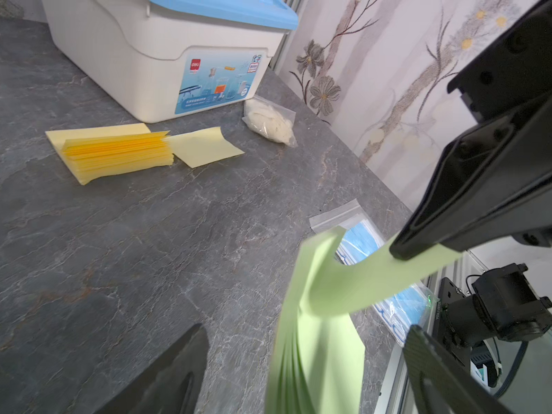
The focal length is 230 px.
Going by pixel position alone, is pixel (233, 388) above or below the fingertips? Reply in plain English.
Pixel (233, 388) appears below the fingertips in the frame.
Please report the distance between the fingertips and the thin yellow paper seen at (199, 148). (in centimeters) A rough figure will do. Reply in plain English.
Straight-line range from the fingertips to the thin yellow paper seen at (199, 148): 34 centimeters.
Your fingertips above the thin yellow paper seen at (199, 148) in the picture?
No.
